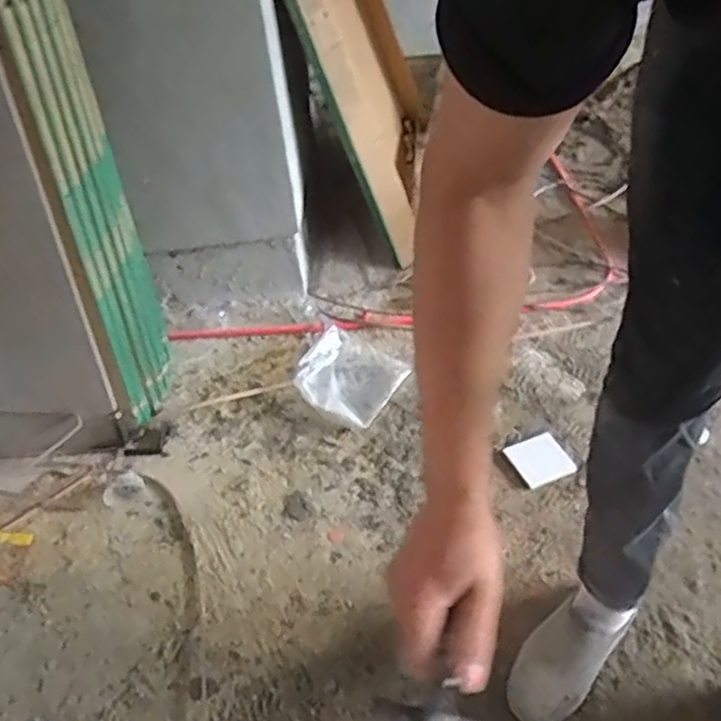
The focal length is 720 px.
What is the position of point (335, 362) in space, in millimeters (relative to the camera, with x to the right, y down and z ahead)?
(-56, 6, 1593)

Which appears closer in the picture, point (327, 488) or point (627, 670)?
point (627, 670)

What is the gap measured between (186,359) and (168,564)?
0.58 meters

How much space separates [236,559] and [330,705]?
30.6 centimetres

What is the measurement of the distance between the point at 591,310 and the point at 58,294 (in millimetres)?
1191

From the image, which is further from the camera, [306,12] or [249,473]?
[306,12]

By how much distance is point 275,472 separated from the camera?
1392mm

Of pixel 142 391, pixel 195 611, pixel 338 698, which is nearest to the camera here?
pixel 338 698

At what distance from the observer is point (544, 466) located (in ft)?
4.48

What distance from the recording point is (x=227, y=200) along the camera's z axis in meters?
1.57

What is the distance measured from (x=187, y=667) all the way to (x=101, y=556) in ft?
0.96

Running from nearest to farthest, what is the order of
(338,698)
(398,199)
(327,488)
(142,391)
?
(338,698), (327,488), (142,391), (398,199)

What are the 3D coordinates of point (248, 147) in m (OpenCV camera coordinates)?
(-0.236, -0.448, 1.513)

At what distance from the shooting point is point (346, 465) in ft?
4.57

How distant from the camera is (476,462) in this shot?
0.58 meters

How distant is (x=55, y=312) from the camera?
135.3cm

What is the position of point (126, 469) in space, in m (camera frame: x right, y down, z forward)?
(-0.467, 0.218, 1.437)

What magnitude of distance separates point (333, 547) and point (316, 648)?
191mm

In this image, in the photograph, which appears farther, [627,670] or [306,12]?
[306,12]

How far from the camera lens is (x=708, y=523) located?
125.0 centimetres

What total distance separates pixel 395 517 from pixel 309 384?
36.6 centimetres

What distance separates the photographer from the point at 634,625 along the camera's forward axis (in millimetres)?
1104

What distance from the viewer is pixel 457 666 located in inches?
21.17
